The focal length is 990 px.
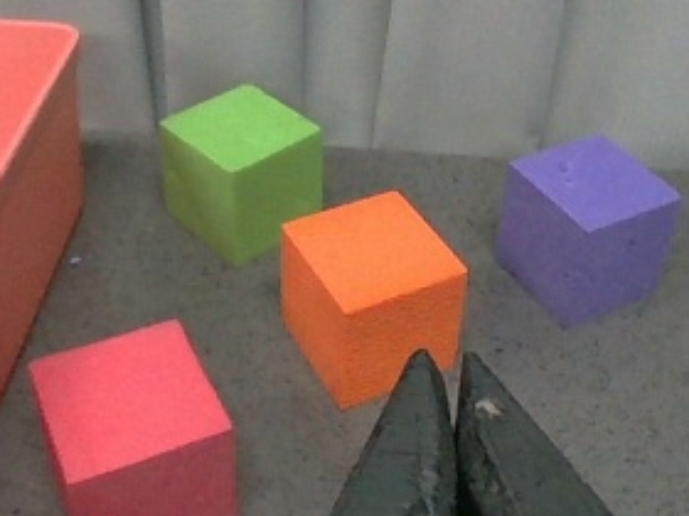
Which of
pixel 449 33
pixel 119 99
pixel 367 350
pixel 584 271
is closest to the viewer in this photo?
pixel 367 350

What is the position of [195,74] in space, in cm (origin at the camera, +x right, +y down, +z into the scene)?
(-8.5, -10.5, 55.5)

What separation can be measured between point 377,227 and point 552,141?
19.9 cm

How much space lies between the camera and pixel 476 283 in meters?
0.507

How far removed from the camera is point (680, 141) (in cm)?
57.8

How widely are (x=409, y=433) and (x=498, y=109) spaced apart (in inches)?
19.65

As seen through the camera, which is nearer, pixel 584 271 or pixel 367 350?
pixel 367 350

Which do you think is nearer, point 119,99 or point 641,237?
point 641,237

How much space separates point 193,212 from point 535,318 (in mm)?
184

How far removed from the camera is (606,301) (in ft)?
1.588

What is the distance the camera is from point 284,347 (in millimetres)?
462

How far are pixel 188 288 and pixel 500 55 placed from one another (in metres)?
0.213

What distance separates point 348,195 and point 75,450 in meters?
0.265

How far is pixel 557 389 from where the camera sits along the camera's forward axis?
45.2 cm

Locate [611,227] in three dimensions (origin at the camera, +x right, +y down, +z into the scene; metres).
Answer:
(0.122, -0.014, 0.450)

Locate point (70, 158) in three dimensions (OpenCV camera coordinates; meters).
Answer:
(-0.139, -0.051, 0.495)

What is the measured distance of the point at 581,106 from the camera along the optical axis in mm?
574

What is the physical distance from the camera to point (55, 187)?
47.6 cm

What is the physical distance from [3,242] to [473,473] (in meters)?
0.358

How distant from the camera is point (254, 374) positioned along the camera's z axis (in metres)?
0.449

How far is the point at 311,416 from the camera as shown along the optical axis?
0.430 m

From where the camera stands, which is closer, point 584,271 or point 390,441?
point 390,441

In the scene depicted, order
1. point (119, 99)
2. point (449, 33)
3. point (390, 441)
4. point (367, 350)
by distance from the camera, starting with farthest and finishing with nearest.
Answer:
point (119, 99)
point (449, 33)
point (367, 350)
point (390, 441)
